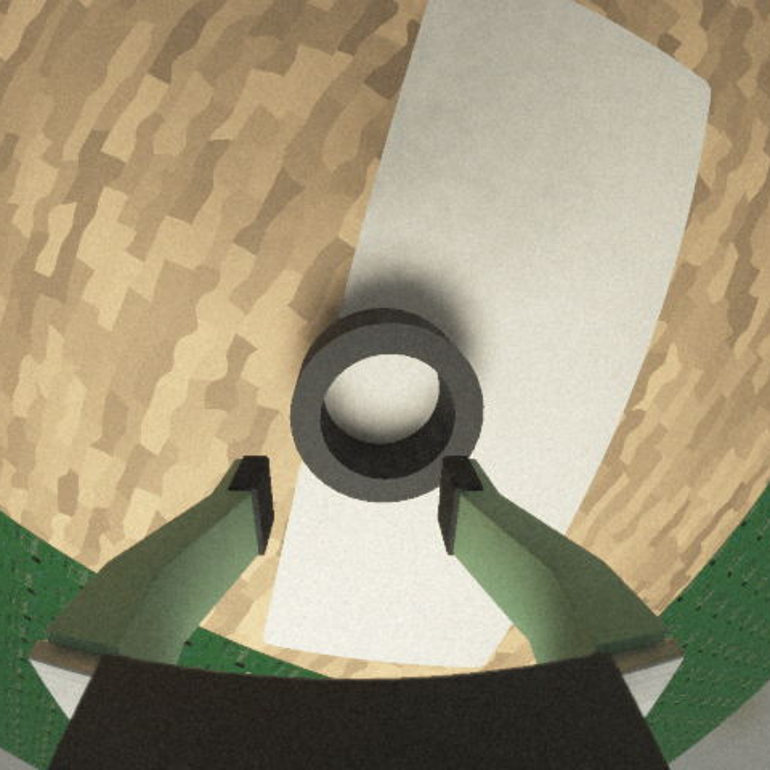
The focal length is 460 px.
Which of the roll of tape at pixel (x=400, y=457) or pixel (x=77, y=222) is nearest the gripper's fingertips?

the roll of tape

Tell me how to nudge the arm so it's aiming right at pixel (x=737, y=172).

right: 302 mm; up: 165 mm

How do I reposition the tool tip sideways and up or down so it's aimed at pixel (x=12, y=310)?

left: 254 mm; up: 53 mm

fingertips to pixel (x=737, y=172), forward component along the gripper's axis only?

about 153 mm

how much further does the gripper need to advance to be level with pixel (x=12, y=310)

about 140 mm

